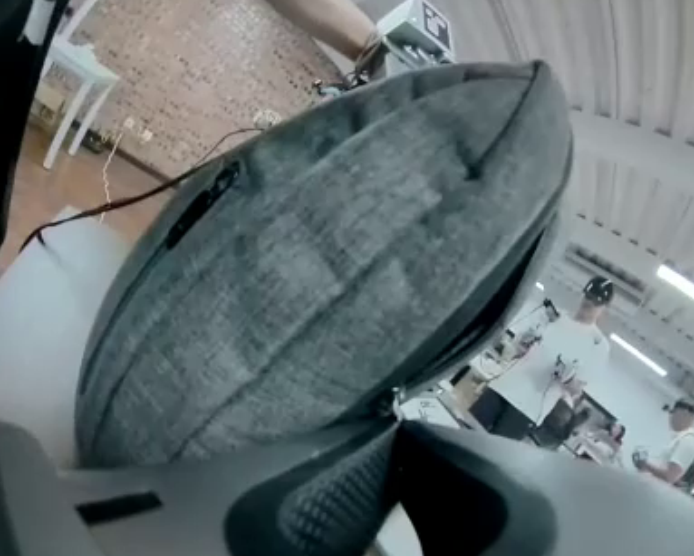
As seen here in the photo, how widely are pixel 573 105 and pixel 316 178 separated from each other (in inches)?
107.02

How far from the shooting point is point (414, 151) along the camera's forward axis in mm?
87

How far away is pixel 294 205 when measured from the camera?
0.094 m

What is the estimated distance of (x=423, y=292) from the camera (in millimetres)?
88

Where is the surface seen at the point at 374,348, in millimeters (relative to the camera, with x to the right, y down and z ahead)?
(10, 28, 107)

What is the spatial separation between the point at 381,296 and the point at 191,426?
117mm

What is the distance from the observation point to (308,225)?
9.3 centimetres

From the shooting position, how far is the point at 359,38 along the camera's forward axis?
0.270 m

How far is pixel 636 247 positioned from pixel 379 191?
3804mm

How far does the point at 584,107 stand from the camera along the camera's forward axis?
1.453m

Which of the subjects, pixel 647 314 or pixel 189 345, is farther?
pixel 647 314

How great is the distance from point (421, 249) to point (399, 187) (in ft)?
0.072

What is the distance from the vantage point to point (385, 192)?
88 millimetres

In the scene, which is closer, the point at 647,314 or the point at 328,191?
the point at 328,191

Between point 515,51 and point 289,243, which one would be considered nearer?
point 289,243

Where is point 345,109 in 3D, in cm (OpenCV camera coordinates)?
(-0.3, -6.7, 10.0)

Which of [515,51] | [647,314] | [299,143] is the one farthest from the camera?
[647,314]

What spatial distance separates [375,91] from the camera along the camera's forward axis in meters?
0.095

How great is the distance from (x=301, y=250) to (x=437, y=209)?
48 mm

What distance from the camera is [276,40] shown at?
252.0 cm

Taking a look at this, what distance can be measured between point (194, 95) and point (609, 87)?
12.446 ft

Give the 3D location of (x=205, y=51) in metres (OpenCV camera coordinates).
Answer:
(-1.598, -2.329, 2.314)

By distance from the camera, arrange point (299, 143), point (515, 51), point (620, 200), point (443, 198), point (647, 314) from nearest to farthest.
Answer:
point (443, 198)
point (299, 143)
point (515, 51)
point (620, 200)
point (647, 314)
